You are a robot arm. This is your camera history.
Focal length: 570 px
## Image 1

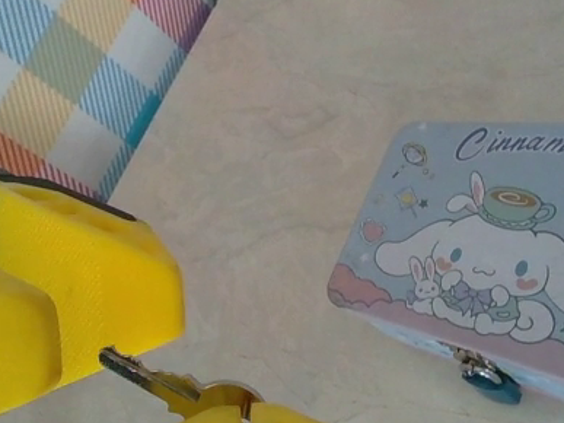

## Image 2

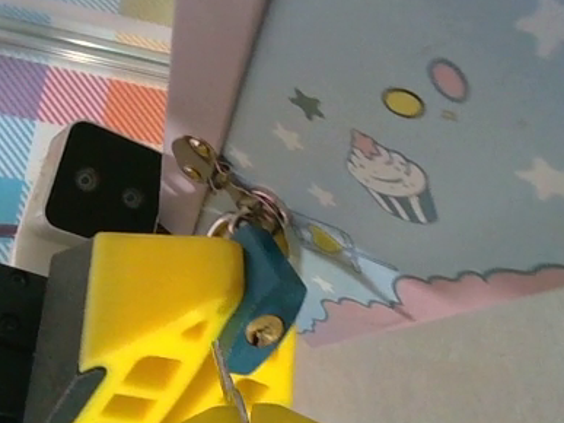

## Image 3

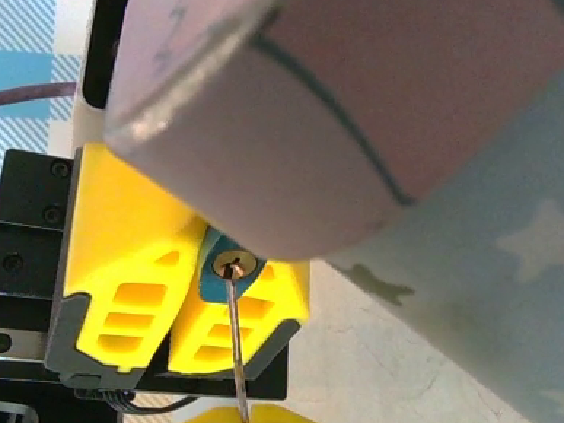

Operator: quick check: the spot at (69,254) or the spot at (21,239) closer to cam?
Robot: spot at (69,254)
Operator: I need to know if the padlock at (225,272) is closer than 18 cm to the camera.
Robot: Yes.
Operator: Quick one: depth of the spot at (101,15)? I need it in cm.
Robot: 17.9
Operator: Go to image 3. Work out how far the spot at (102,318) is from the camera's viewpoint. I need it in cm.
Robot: 12.4
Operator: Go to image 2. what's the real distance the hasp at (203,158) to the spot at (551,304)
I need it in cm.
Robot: 13.8
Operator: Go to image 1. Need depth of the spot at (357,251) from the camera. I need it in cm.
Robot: 35.2
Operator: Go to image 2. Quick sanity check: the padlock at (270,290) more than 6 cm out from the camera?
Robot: Yes.
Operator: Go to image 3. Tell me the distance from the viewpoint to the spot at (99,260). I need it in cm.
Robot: 11.1
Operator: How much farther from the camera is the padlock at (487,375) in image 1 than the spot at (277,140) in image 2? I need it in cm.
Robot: 20.3
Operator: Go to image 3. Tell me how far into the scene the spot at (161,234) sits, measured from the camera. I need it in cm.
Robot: 10.6
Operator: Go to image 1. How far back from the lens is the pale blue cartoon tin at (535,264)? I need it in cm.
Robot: 28.4
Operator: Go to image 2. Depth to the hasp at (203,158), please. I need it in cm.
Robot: 13.6
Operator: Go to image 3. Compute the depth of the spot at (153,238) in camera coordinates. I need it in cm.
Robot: 10.7
